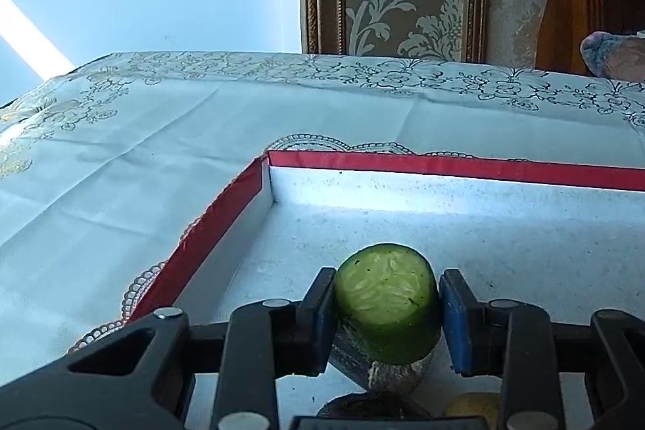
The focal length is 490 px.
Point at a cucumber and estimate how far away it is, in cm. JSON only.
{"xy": [388, 304], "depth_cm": 13.0}
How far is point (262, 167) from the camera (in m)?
0.274
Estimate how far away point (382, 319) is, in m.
0.128
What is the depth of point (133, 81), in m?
0.510
